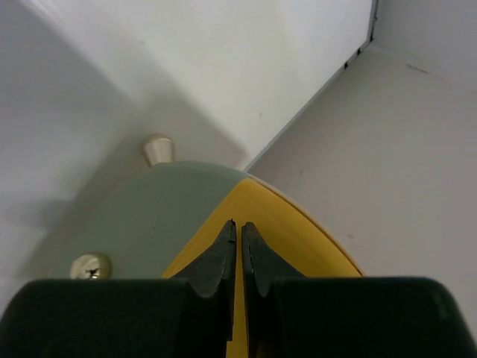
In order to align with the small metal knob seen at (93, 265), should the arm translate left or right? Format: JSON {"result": "left"}
